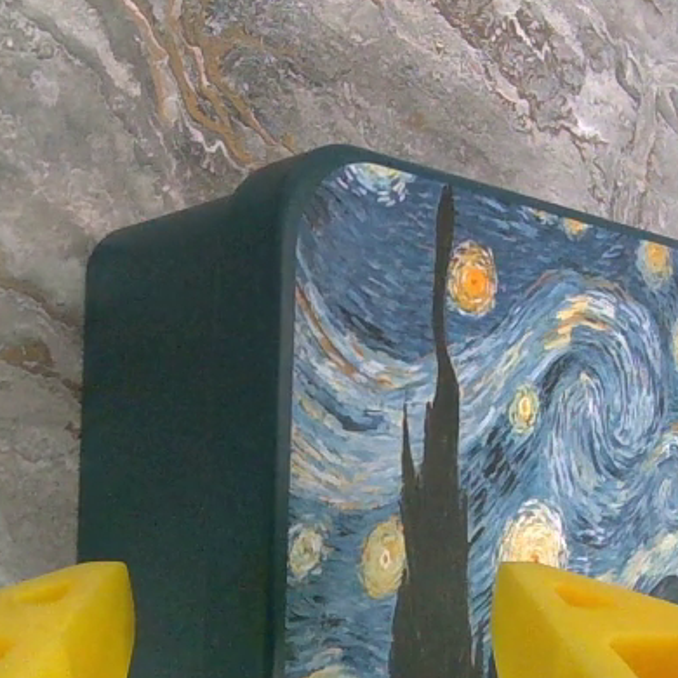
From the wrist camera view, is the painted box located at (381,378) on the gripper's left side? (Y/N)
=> N
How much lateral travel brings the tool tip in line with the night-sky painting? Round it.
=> 4 cm right
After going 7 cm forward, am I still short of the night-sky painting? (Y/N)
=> N
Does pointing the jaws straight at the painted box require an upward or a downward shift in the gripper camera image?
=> Up
